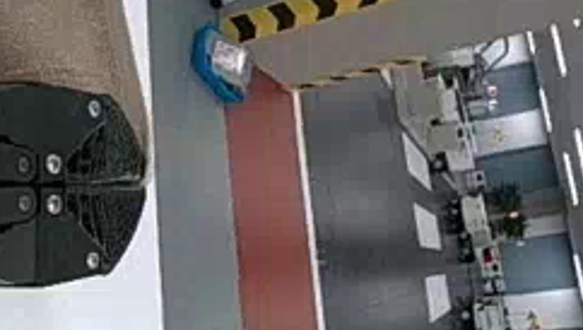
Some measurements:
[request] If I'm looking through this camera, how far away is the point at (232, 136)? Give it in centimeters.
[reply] The point at (232, 136) sits 237.6 cm from the camera.
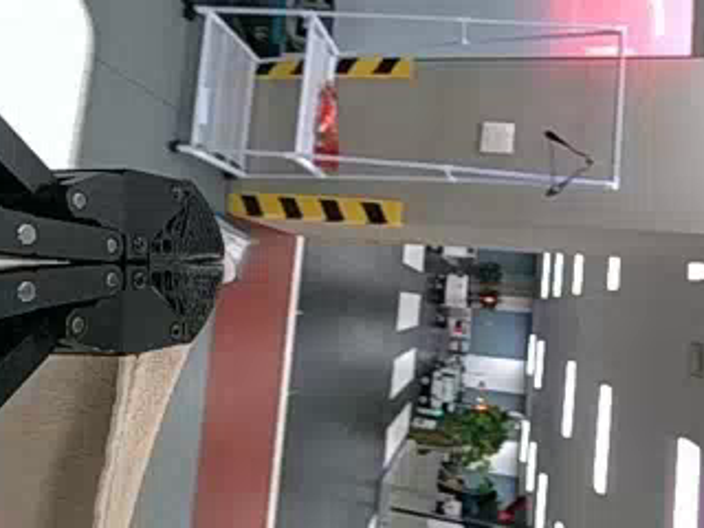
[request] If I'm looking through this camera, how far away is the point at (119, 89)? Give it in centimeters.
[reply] The point at (119, 89) sits 155.7 cm from the camera.
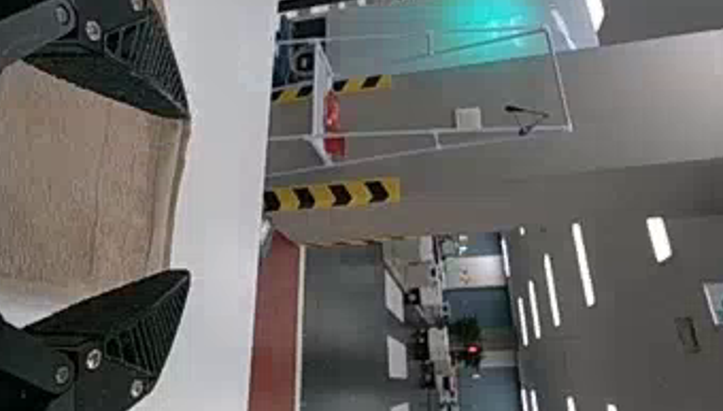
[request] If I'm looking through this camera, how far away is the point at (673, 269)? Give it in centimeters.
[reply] The point at (673, 269) sits 364.2 cm from the camera.
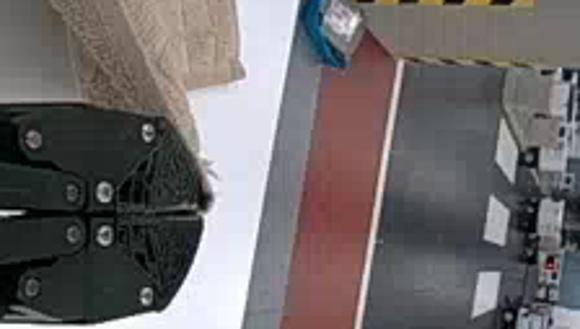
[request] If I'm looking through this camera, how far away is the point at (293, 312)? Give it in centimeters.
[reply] The point at (293, 312) sits 243.4 cm from the camera.
